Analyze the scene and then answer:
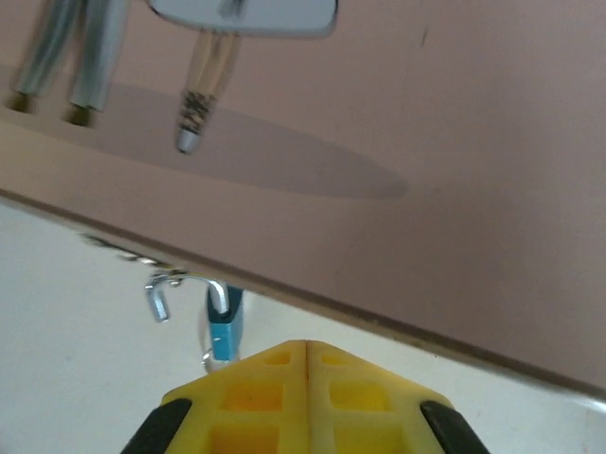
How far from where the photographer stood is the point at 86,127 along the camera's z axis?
0.209ft

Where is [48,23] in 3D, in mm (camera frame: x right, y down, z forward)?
(-46, -37, 67)

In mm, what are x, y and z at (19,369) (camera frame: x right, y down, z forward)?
(-131, 66, 171)

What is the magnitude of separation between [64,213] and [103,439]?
0.461 ft

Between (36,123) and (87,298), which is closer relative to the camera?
(36,123)

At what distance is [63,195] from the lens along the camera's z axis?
6.3 cm

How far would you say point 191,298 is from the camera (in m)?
0.154

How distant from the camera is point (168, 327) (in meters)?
0.155

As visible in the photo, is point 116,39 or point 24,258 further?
point 24,258

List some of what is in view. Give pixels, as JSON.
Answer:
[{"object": "tiny blue-teal padlock", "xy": [225, 332]}]

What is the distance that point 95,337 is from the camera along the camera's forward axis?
6.42 inches

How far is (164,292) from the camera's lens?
157 mm

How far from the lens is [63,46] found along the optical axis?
0.216ft

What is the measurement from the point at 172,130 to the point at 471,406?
0.129 m

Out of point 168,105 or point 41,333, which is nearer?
point 168,105

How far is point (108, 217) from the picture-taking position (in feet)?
0.199

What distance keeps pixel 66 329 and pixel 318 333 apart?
116 mm

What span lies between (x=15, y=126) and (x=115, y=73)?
0.85 inches
